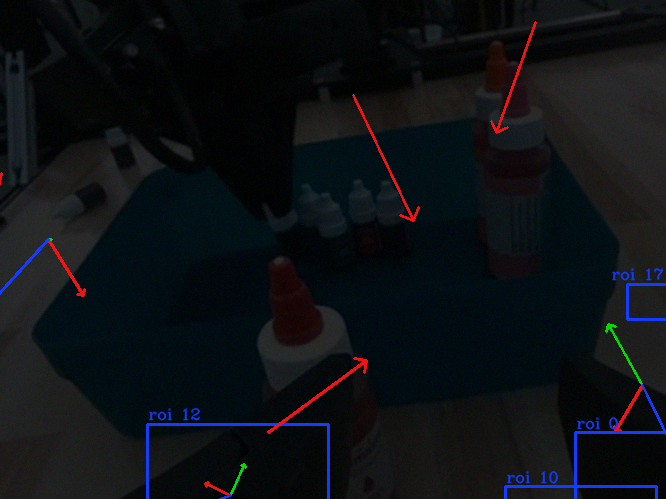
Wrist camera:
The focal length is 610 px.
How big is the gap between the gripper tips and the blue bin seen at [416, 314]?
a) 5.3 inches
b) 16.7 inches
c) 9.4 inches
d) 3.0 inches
a
